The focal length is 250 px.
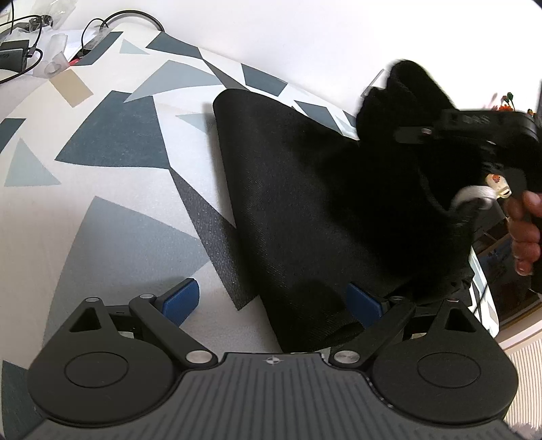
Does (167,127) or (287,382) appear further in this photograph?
(167,127)

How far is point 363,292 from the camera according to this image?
117 mm

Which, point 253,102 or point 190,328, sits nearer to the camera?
point 190,328

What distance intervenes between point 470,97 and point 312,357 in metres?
0.819

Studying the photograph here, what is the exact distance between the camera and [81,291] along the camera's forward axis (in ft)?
0.378

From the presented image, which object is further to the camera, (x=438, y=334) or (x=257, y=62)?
(x=257, y=62)

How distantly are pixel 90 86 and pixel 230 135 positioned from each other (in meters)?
0.199

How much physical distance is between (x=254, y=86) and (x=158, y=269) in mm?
359

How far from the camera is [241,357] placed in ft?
0.198

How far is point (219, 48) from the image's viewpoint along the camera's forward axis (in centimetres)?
41.3

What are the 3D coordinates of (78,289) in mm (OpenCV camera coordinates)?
(-119, 43, 115)

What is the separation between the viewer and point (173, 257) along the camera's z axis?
0.163 meters

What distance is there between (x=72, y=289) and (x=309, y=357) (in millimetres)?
142

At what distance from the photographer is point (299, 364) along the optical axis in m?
0.057

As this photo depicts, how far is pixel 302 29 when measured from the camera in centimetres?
39.9

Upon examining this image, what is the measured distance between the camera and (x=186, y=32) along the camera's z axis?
369 millimetres

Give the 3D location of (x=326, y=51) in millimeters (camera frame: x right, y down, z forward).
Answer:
(113, -362, 442)

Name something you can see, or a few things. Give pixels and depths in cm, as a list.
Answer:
- patterned table cover (112, 135): 19.4 cm
